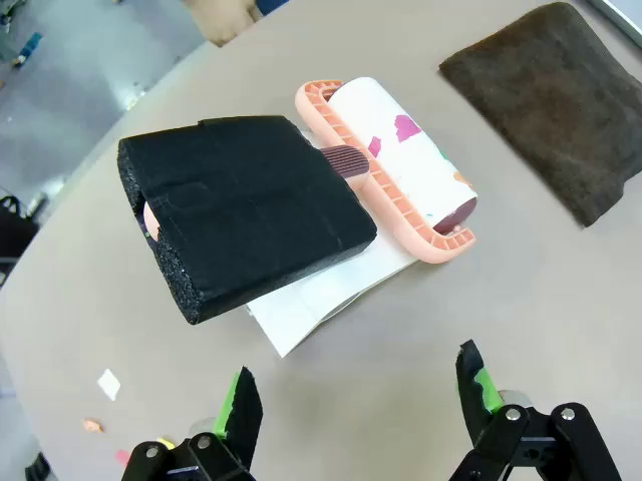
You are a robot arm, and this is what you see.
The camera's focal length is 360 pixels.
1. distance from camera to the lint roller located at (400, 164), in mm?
191 millimetres
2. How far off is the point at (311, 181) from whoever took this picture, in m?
0.148 metres
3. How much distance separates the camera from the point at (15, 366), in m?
0.286 metres
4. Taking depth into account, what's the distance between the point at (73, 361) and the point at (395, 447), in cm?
28.5 centimetres
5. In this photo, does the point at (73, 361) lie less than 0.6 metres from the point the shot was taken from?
Yes
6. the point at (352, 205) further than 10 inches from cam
No
